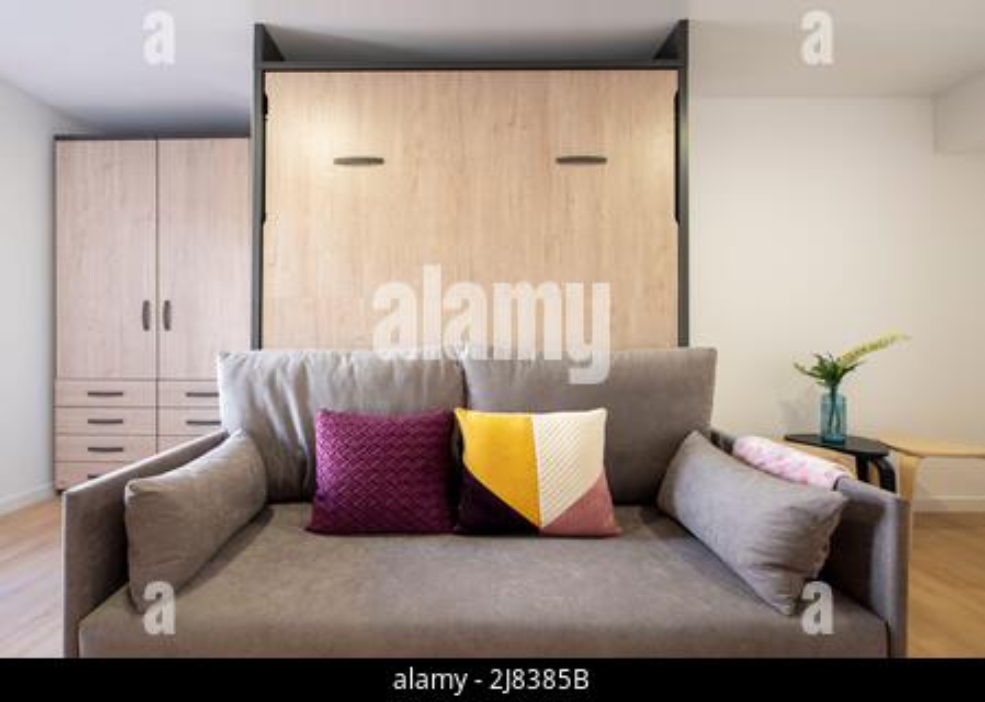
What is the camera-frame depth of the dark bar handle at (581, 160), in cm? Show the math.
Opposite edges: (555, 160), (607, 160)
Real span parallel to the image plane ~ 22.8 cm
Span in pixels = 607 - 555 = 52 px
Focal length ~ 530 px
Distance = focal length * real span / span in pixels = 530 * 22.8 / 52 = 232.4 cm
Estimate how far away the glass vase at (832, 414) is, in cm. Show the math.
Opposite edges: (835, 390), (834, 444)
Real span parallel to the image plane ~ 27.0 cm
Span in pixels = sqrt((835 - 834)**2 + (444 - 390)**2) = 54 px
Distance = focal length * real span / span in pixels = 530 * 27.0 / 54 = 265.0 cm
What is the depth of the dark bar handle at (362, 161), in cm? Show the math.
Opposite edges: (332, 161), (385, 161)
Real span parallel to the image plane ~ 22.8 cm
Span in pixels = 385 - 332 = 53 px
Distance = focal length * real span / span in pixels = 530 * 22.8 / 53 = 228.0 cm
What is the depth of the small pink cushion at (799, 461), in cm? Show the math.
Opposite edges: (733, 442), (839, 480)
Real span parallel to the image plane ~ 29.4 cm
Span in pixels = sqrt((839 - 733)**2 + (480 - 442)**2) = 113 px
Distance = focal length * real span / span in pixels = 530 * 29.4 / 113 = 137.9 cm
